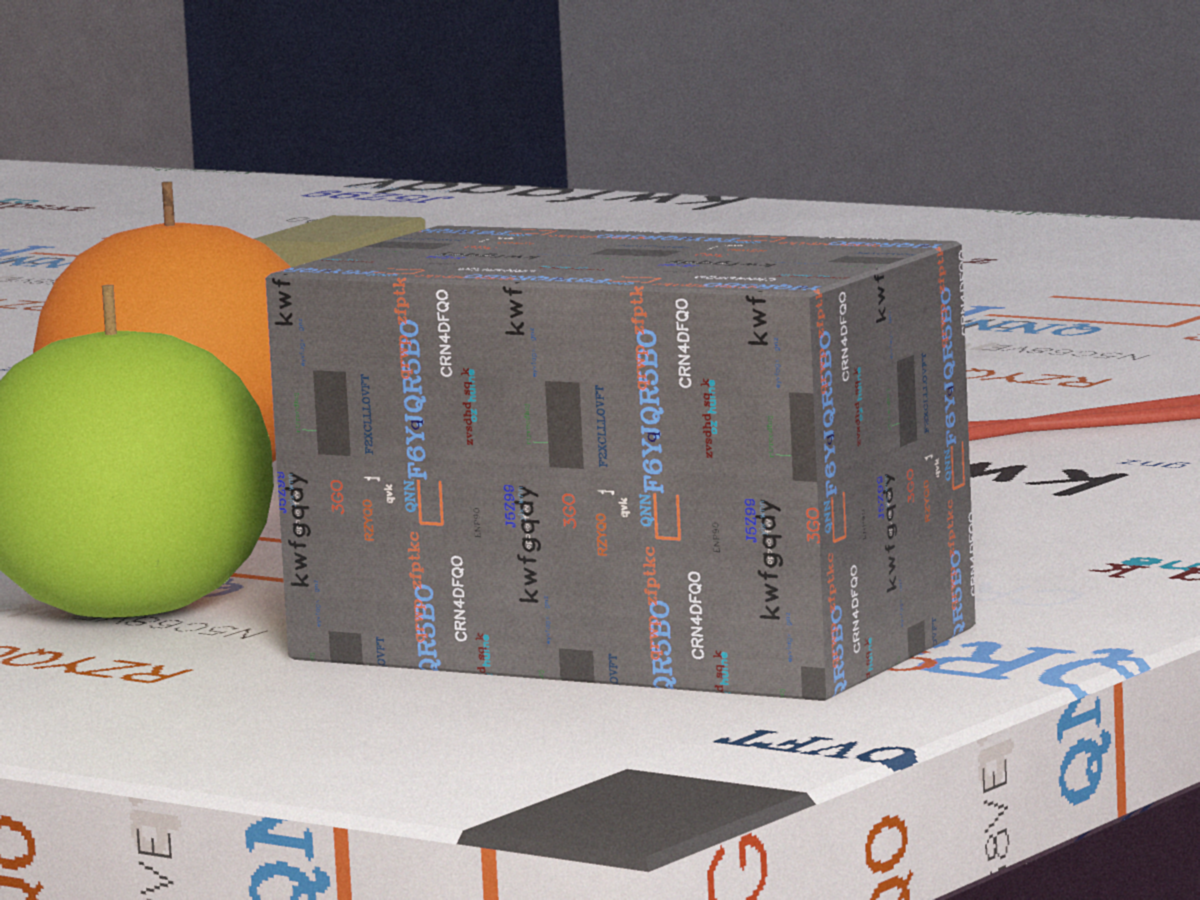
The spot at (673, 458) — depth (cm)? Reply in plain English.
The depth is 99.4 cm.
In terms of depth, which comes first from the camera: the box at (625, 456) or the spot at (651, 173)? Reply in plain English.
The box at (625, 456) is closer to the camera.
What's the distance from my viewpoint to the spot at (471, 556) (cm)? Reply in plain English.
Depth: 102.0 cm.
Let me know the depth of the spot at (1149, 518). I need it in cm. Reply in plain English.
Maybe 114.3 cm.
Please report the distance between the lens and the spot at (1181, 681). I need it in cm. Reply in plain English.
That's 102.0 cm.
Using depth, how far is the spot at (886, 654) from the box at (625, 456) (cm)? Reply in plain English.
That's roughly 6.4 cm.
